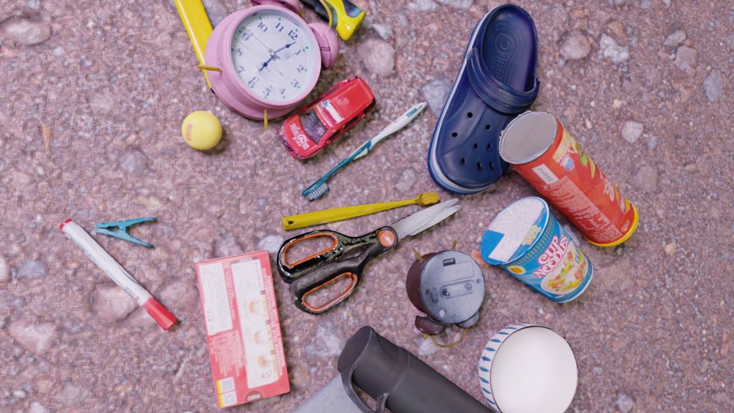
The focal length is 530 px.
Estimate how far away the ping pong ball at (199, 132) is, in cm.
54.7
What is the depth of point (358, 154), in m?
0.61
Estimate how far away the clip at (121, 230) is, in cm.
53.3
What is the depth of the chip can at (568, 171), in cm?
62.0
